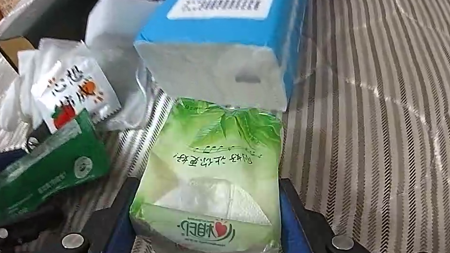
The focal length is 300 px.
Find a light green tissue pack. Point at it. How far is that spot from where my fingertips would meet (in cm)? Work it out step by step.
Where the fingertips would meet: pixel (210, 190), depth ≈ 12.9 cm
Light green tissue pack: pixel (212, 171), depth ≈ 10.8 cm
Forward = object depth − fingertip depth = 10.8 − 12.9 = -2.1 cm
Right of the fingertips ≈ 0.0 cm
Down from the fingertips ≈ -1.3 cm
Total distance = √(forward² + right² + down²) = √((-2.1)² + 0.0² + (-1.3)²) = 2.5 cm
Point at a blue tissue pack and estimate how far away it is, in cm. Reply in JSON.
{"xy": [231, 8], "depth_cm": 16.6}
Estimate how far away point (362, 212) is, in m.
0.135
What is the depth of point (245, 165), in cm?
11.1
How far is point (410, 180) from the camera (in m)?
0.135
